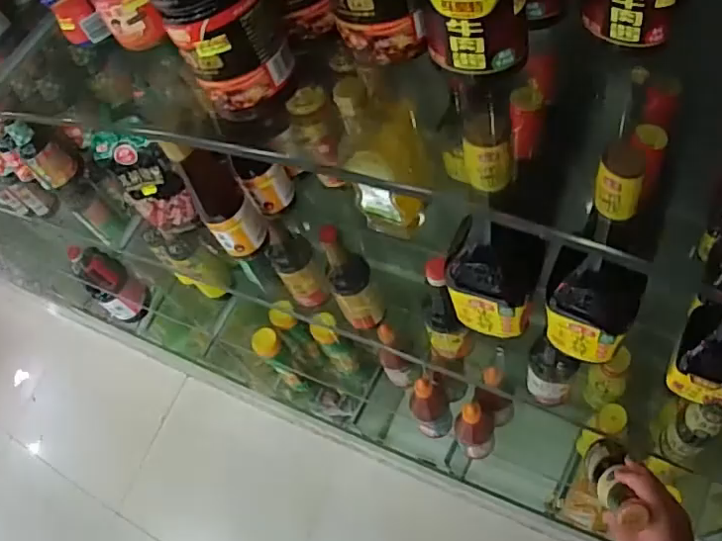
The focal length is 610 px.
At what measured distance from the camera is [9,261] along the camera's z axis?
1932 millimetres

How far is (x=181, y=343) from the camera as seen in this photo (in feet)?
5.27

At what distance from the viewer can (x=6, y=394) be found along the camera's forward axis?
213.4cm

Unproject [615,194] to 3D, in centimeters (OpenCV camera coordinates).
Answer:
(16.9, -5.7, 38.6)

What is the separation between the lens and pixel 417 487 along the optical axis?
57.94 inches

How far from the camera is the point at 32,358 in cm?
214.1

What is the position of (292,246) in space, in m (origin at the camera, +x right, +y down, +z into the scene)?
(-0.101, -0.037, 0.902)

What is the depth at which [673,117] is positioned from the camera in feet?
1.62

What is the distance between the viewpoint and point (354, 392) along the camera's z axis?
1.41 m

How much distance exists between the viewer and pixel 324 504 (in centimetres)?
155.0

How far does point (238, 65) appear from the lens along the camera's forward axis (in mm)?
369
